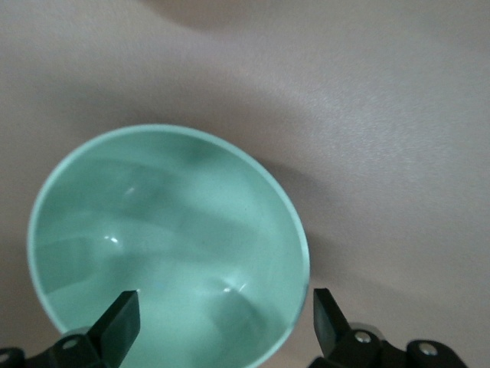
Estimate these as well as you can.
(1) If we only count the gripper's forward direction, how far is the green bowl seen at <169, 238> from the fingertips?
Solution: ~3cm
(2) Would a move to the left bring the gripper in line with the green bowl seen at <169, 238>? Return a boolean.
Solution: true
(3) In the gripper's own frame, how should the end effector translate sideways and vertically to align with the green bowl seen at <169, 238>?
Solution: 4cm to the left, 2cm up
